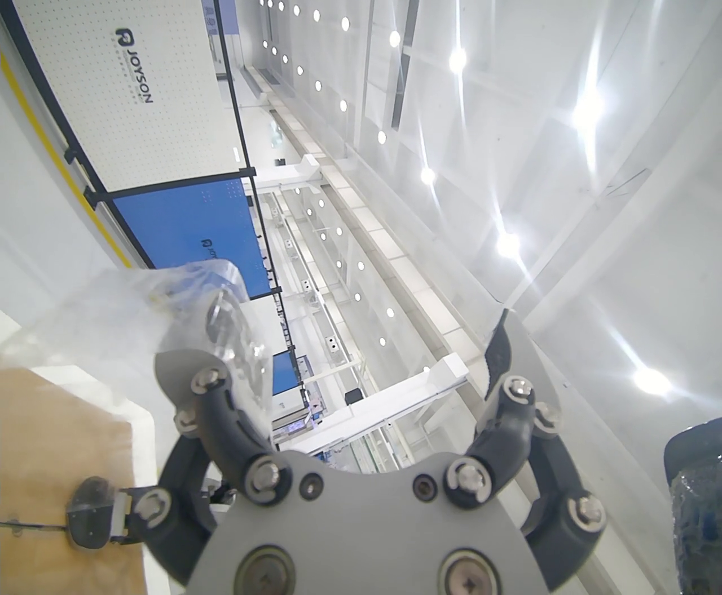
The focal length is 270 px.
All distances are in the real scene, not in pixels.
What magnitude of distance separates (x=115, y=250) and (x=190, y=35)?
1561 mm

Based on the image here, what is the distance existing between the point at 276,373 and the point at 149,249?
302.3 cm

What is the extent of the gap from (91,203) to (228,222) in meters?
0.921

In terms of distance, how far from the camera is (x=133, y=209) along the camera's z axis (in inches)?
76.98

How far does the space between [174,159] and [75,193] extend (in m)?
0.644

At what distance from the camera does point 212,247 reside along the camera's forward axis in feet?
8.091

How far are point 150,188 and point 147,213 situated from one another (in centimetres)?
21.4

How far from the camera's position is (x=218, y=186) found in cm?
211.7

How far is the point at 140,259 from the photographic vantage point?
226.6 cm

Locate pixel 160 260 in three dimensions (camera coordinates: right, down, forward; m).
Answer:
(-1.851, -0.334, 2.331)

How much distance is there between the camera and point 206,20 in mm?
1507

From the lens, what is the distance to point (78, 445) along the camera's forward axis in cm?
24.0

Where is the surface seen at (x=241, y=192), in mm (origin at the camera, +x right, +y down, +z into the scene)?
(-1063, -885, 2231)

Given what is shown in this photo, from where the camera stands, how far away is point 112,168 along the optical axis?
1.723 m

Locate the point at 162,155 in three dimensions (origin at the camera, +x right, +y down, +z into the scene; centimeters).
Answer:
(-144.0, -99.2, 180.5)

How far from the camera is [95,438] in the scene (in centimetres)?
26.3

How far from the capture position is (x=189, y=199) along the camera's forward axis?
6.840 ft
